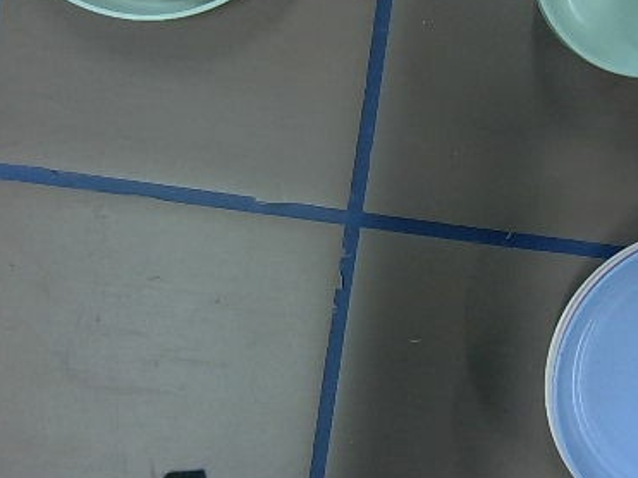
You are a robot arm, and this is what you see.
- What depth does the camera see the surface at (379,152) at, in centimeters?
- 50.7 cm, roughly.
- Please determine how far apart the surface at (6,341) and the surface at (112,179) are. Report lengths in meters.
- It comes to 0.123 m.
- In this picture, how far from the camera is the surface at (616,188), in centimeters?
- The depth is 50.7 cm.
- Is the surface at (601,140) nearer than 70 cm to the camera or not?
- Yes.
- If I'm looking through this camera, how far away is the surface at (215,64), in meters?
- Its depth is about 0.503 m.
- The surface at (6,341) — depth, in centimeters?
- It's about 52.7 cm away.
